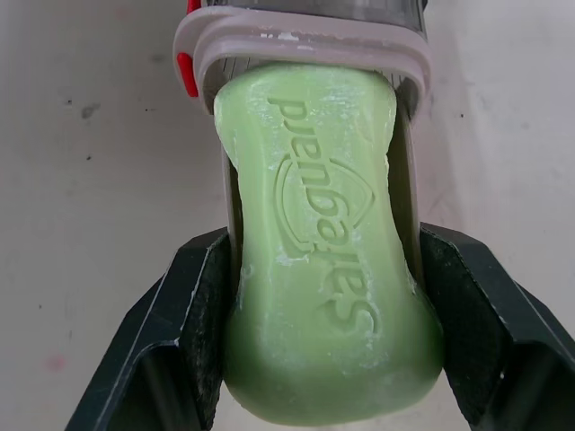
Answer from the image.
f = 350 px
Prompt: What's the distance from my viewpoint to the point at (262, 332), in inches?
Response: Around 2.7 inches.

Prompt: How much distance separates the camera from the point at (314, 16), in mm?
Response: It's 82 millimeters away.

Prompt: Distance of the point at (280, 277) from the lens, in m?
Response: It's about 0.071 meters away.

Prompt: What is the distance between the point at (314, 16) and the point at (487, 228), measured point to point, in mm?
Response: Around 103 millimeters, point to point.

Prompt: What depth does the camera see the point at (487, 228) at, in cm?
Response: The camera is 13.4 centimeters from the point at (487, 228).

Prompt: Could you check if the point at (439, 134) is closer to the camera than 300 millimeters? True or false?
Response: true

